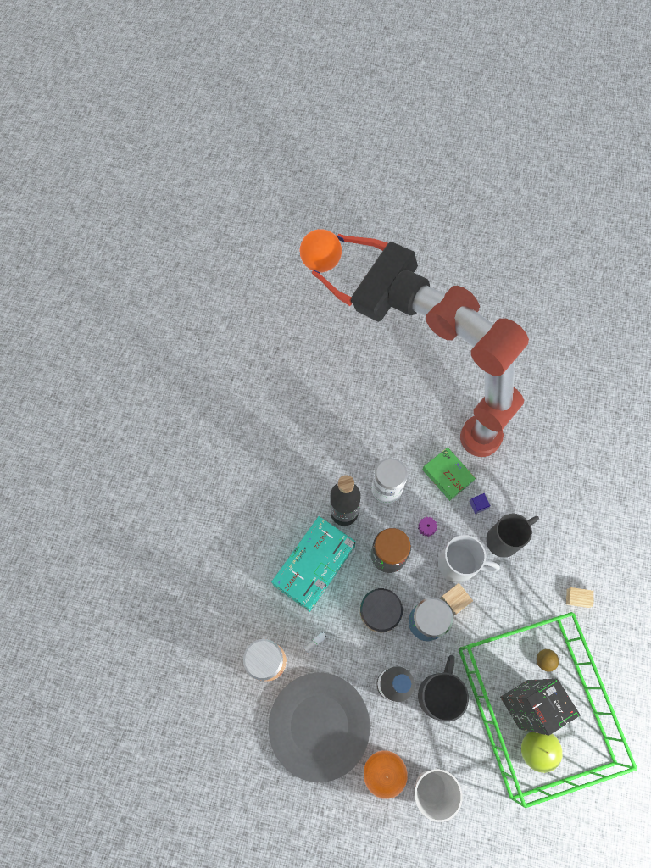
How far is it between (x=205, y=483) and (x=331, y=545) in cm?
31.6

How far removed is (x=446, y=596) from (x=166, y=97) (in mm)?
1477

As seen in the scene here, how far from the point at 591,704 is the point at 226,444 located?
910mm

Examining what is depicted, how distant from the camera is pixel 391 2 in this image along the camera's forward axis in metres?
2.021

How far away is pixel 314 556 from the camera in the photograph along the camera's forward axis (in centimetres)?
143.1

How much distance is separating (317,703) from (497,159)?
4.542 feet

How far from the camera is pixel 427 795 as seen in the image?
1338 mm

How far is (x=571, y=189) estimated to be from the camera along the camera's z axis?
179.9 cm

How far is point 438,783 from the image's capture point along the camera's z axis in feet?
4.412

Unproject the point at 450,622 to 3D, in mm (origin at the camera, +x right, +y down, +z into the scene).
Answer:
(235, 354, 1341)

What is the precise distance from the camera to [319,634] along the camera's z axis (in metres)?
1.431

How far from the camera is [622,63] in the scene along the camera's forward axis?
193.5 centimetres

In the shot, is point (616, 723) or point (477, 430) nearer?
point (616, 723)

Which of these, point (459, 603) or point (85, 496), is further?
point (85, 496)

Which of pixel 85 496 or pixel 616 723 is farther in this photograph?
pixel 85 496

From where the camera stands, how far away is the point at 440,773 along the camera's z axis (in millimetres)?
1310

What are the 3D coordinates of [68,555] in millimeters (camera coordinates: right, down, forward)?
(-541, 256, 1502)
